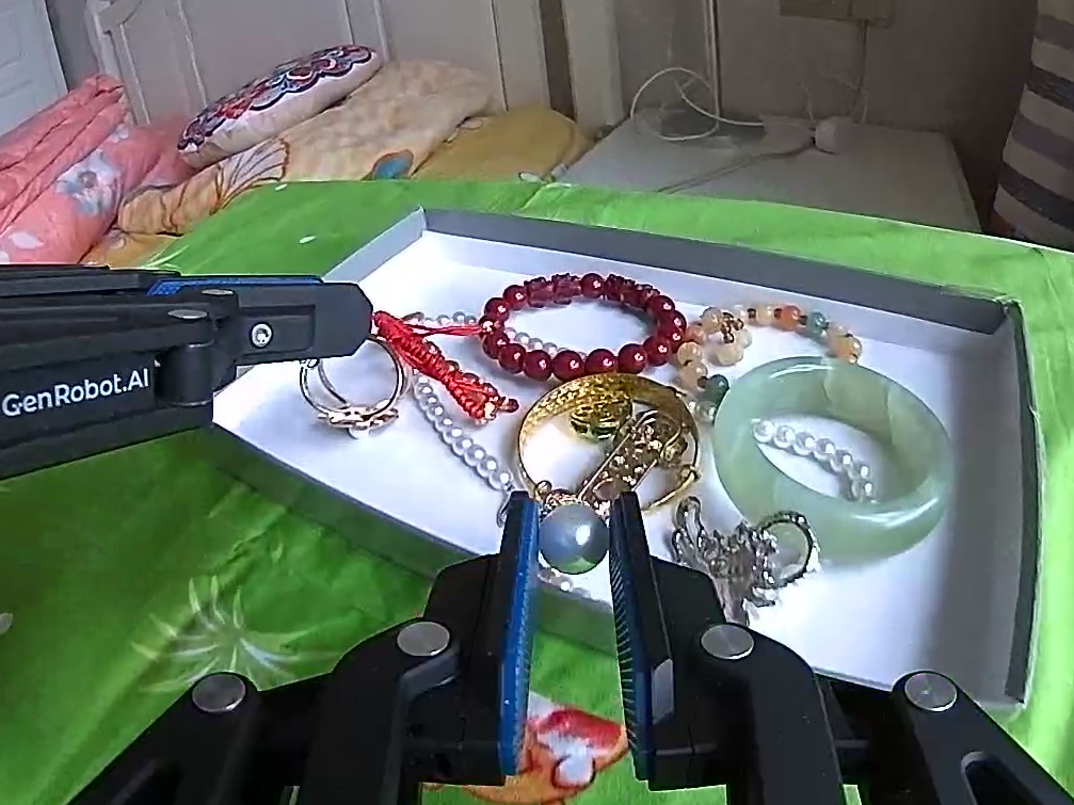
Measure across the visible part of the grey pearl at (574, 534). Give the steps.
Physical size: about 1.4 cm
Opposite edges: (574, 502), (574, 574)
Apparent size = 574 - 502 = 72 px
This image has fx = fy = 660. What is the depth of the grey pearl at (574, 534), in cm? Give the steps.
Depth = focal length * physical size / apparent size = 660 * 1.4 / 72 = 12.8 cm
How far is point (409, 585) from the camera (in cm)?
18.8
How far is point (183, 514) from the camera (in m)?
0.22
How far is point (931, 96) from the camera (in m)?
0.83
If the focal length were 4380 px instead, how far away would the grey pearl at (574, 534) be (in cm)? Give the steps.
Depth = focal length * physical size / apparent size = 4380 * 1.4 / 72 = 85.2 cm
